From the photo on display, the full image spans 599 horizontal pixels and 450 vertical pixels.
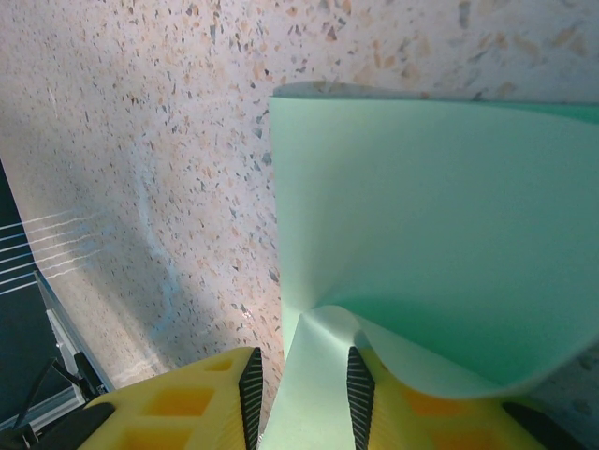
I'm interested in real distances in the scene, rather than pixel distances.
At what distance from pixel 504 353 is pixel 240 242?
78 millimetres

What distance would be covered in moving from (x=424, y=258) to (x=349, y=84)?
0.037 m

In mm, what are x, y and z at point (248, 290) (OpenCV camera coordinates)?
(-18, 20, 123)

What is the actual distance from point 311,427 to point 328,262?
0.063 metres

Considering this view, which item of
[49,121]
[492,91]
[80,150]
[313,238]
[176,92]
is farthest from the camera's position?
[49,121]

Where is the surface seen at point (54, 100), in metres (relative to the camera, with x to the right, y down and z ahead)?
(-0.149, -0.077, 0.219)

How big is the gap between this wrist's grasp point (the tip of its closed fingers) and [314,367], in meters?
0.014

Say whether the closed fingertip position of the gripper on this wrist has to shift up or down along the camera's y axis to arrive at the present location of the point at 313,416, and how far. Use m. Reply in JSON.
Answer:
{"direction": "down", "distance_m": 0.025}

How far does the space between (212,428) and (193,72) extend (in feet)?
0.308

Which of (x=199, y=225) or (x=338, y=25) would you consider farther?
(x=199, y=225)

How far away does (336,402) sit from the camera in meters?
0.104

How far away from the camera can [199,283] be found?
0.149m

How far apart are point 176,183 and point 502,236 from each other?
0.112 m

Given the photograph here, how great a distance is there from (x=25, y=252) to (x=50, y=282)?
0.137m

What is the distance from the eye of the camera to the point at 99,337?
0.358 metres

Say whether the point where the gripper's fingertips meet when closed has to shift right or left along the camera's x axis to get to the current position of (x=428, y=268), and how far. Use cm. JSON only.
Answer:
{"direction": "right", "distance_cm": 2.3}

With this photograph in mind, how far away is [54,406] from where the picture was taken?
0.671 metres

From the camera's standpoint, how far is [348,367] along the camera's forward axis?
9.1 cm

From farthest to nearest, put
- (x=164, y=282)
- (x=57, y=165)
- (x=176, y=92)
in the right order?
1. (x=57, y=165)
2. (x=164, y=282)
3. (x=176, y=92)

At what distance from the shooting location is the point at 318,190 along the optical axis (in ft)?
0.280

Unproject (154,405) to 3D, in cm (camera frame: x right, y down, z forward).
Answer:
(-2.6, 3.2, 6.5)

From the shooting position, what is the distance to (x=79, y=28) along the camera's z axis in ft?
0.519

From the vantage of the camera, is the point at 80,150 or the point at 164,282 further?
the point at 80,150

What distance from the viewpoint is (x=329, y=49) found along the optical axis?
7.2 centimetres

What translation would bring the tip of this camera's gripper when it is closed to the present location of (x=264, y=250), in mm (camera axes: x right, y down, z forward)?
(-12, -28, 16)

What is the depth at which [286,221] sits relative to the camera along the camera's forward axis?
0.097m

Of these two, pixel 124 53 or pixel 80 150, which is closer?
pixel 124 53
